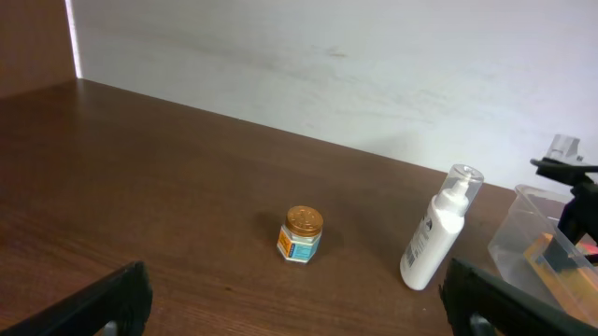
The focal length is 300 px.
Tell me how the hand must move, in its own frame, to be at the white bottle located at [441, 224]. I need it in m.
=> 0.131 metres right, then 0.098 metres down, then 0.159 metres forward
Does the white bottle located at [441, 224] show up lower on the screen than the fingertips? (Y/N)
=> N
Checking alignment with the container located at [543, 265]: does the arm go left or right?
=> Right
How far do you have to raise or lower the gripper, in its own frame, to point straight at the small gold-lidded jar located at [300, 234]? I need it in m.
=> 0.120 metres down
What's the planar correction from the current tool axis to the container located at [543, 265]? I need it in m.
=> 0.246 metres right, then 0.149 metres down
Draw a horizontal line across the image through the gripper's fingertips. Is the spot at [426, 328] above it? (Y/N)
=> N
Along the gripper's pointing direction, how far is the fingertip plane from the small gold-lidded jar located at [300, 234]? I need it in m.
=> 0.172 metres
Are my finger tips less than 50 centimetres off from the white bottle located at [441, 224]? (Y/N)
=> Y
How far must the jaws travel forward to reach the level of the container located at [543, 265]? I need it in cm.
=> 15.9 centimetres
